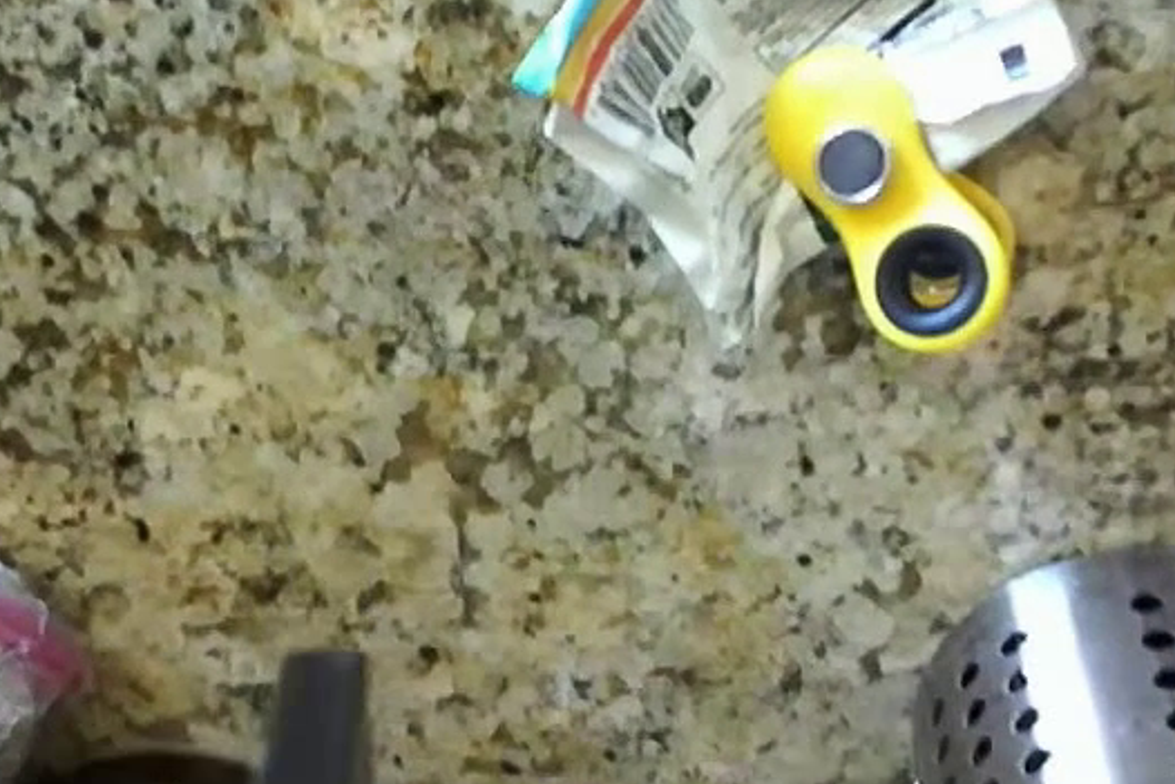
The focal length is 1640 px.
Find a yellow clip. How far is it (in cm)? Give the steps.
Pixel: (923, 226)
Endpoints: (809, 54), (979, 336)
Apparent span = √((979 - 809)² + (336 - 54)²) = 329 px
Actual span ≈ 7.4 cm
Depth = focal length · actual span / apparent span = 1640 · 7.4 / 329 = 36.9 cm
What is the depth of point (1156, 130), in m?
0.374
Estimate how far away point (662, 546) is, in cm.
46.0
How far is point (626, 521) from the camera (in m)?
0.456
